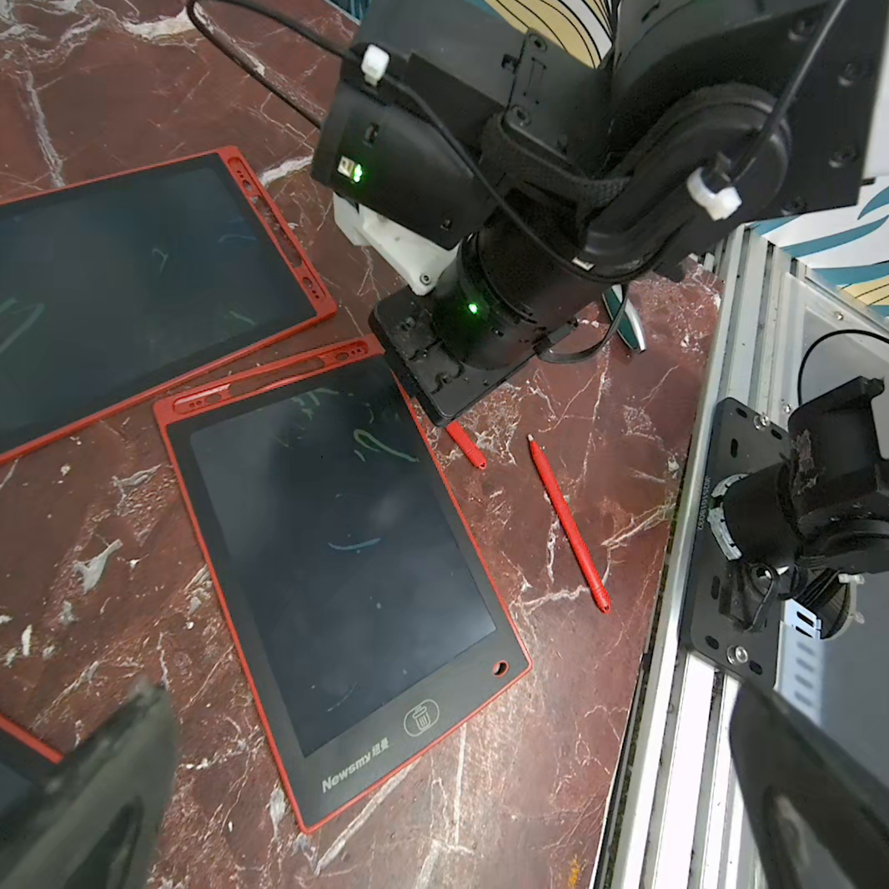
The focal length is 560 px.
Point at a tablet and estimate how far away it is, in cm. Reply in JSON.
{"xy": [45, 307], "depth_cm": 32.1}
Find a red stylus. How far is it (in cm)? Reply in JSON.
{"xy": [539, 459], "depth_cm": 39.2}
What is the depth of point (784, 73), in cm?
13.7
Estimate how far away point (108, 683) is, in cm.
26.7
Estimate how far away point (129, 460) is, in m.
0.307
